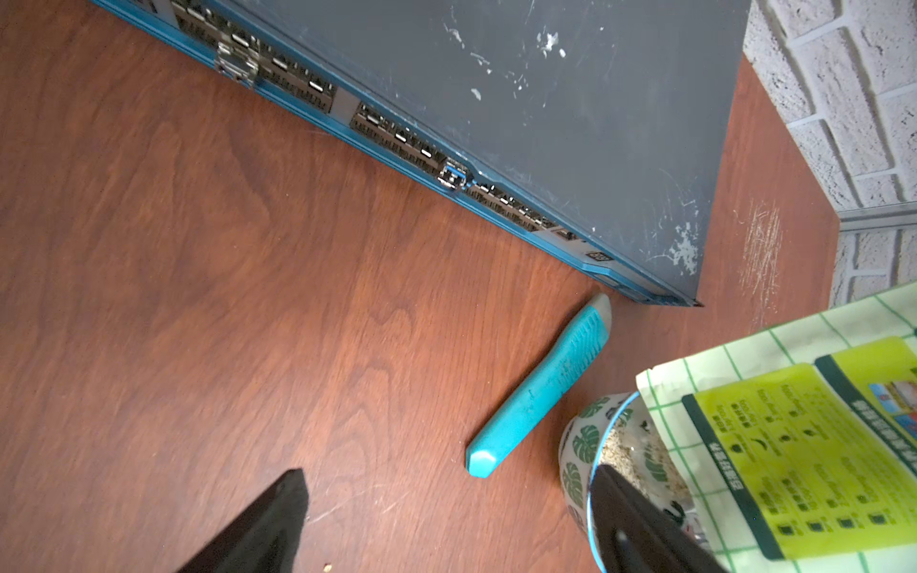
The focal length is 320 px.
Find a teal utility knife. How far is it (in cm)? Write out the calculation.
Position in the image: (584, 337)
Opposite edges: (471, 474), (610, 306)
Apparent size = √((610 - 471)² + (474 - 306)²) = 218 px
Actual size ≈ 15.4 cm
Depth = focal length × actual size / apparent size = 320 × 15.4 / 218 = 22.6 cm
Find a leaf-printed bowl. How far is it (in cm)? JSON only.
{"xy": [587, 430], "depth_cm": 21.1}
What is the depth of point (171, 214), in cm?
13.5
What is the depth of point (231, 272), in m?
0.14
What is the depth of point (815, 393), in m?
0.16
